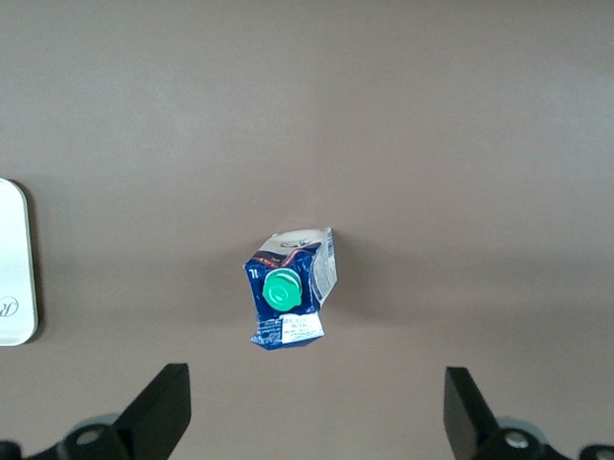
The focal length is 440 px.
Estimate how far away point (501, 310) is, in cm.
55.7
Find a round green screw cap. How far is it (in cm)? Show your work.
Location: (281, 288)
Edges: (282, 269), (282, 310)
Apparent size = 310 - 269 = 41 px
Real size: about 3.5 cm
Depth = focal length * real size / apparent size = 440 * 3.5 / 41 = 37.6 cm
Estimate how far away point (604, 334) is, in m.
0.558
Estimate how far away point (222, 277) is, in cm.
55.8
